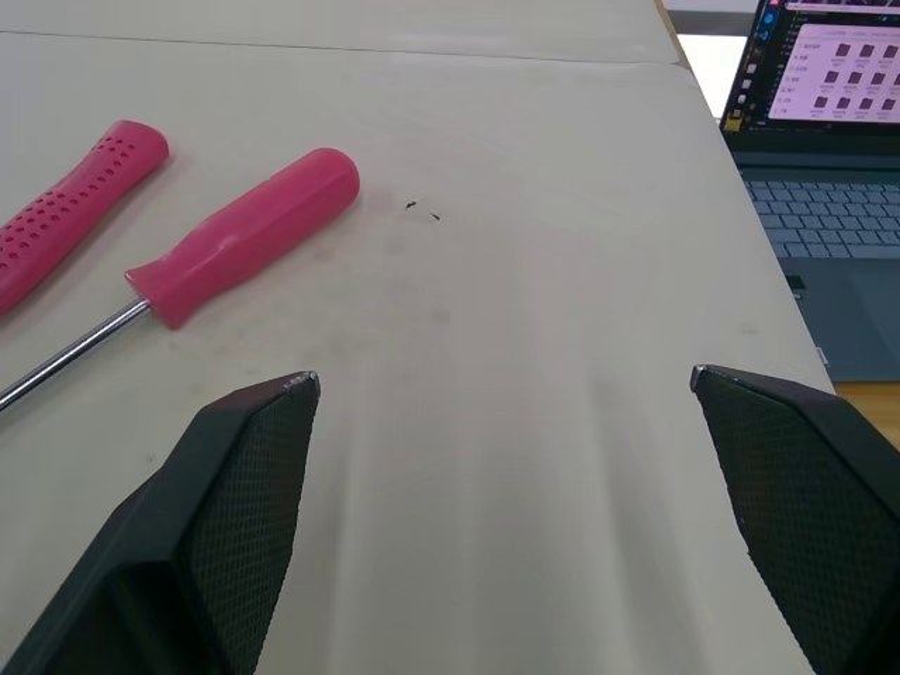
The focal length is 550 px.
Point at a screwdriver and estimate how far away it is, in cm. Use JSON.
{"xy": [288, 207], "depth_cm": 19.0}
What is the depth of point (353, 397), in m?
0.16
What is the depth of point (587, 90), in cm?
26.3
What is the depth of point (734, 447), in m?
0.09
